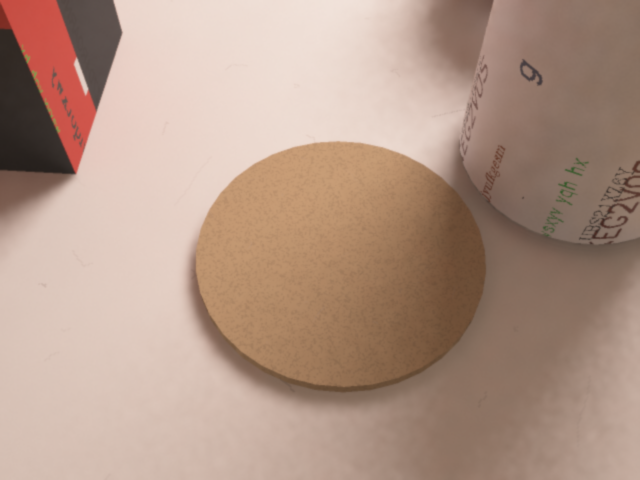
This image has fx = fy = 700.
Q: If I'm looking through this camera, how far away is the coaster at (340,266)?
A: About 21 centimetres.
Q: Would you mind estimating how wide the coaster at (340,266) is?
A: Roughly 9 centimetres.
